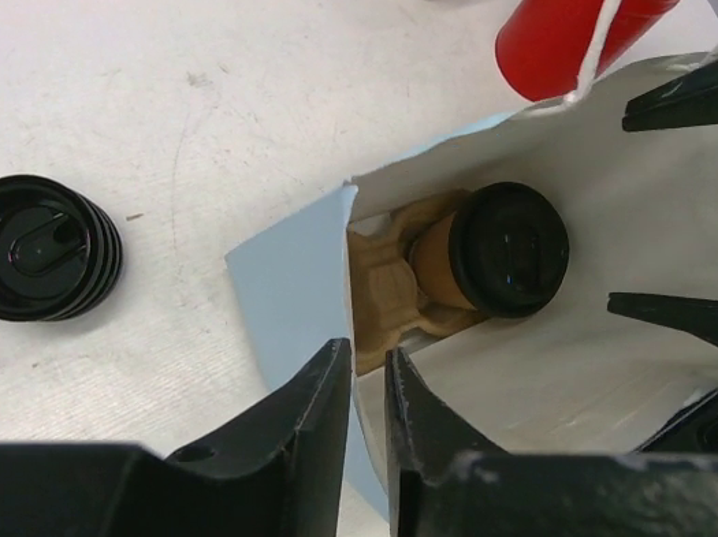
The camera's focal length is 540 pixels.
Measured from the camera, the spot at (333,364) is 12 centimeters away.
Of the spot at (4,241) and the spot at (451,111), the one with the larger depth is the spot at (451,111).
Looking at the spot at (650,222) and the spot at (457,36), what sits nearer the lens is the spot at (650,222).
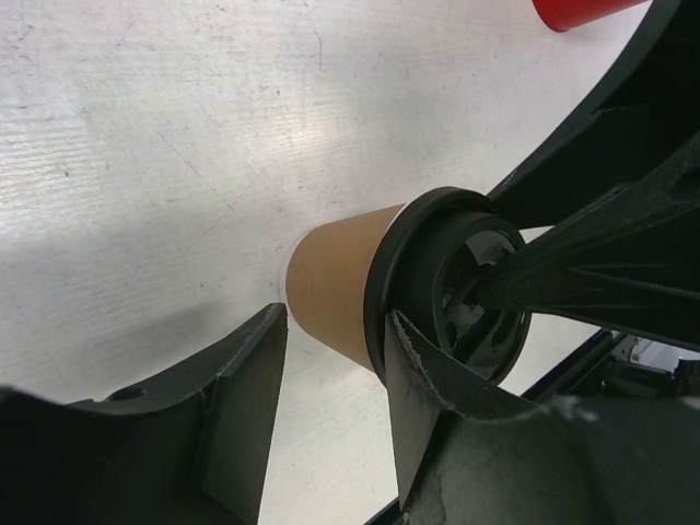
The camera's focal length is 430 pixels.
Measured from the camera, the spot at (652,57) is 13 centimeters away.
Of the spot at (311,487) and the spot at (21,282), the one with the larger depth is the spot at (311,487).
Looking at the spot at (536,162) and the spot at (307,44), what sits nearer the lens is the spot at (536,162).
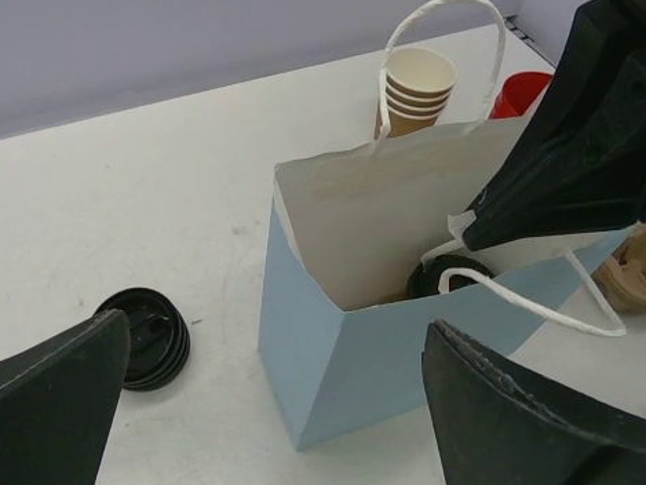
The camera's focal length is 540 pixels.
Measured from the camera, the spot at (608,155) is 23 centimeters away.
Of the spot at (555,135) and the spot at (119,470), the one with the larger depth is the spot at (119,470).
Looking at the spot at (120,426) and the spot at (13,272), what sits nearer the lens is the spot at (120,426).
